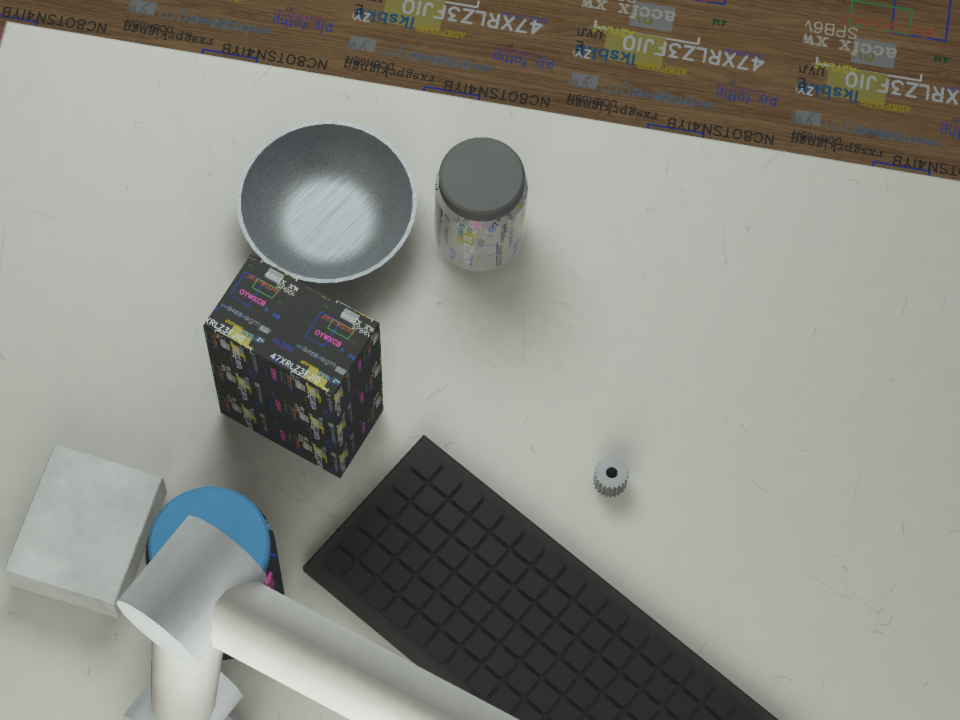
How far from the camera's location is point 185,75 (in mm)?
1967

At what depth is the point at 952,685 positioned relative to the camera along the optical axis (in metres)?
1.80

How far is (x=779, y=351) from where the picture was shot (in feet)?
6.20

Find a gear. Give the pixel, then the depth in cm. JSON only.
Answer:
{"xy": [610, 483], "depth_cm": 182.9}

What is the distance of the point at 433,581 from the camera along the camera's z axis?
5.912ft

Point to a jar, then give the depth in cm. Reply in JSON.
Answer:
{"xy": [480, 204], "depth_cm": 182.1}

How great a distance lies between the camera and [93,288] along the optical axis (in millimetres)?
1899

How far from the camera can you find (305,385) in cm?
170.8

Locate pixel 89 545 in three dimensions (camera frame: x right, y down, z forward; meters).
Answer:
(-0.270, 0.128, 1.790)

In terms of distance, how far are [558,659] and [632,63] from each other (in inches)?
41.58

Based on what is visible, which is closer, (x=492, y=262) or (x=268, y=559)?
(x=268, y=559)

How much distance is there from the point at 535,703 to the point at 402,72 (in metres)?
1.07

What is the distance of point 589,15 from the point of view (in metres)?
2.72

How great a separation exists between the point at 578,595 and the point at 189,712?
1.180 ft

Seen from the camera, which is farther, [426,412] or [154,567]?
[426,412]

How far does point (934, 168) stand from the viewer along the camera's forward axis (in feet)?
8.73

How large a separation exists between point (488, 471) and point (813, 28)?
102.9cm

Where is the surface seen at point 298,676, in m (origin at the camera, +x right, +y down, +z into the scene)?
(-0.091, 0.158, 1.293)

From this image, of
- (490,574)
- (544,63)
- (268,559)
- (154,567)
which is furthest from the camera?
(544,63)
